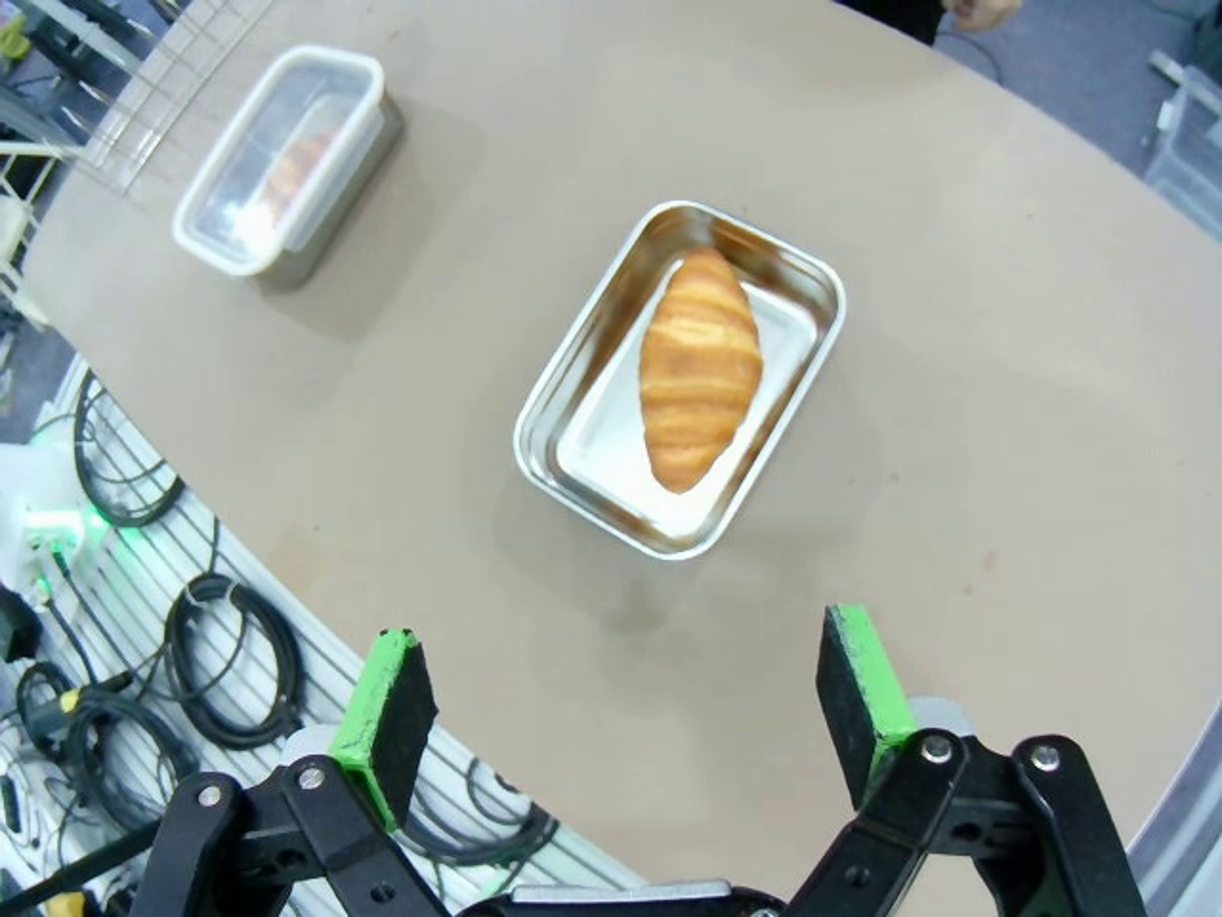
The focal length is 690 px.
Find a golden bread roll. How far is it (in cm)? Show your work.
Position in the image: (701, 363)
Endpoints: (700, 251), (700, 480)
Size in pixels = 480 − 251 = 229 px
Physical size ≈ 13.5 cm
Depth = focal length × physical size ÷ size in pixels = 690 × 13.5 ÷ 229 = 40.7 cm
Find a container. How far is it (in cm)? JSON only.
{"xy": [273, 190], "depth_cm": 46.4}
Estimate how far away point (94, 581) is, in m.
0.674
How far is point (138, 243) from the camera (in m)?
0.537
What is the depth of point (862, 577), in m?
0.391
